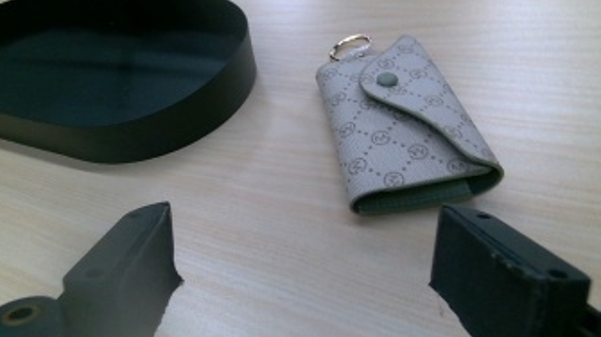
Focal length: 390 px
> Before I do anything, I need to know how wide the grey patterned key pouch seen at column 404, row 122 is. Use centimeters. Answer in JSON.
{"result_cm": 5.9}
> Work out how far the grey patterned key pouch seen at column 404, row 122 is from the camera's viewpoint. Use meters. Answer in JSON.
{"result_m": 0.181}
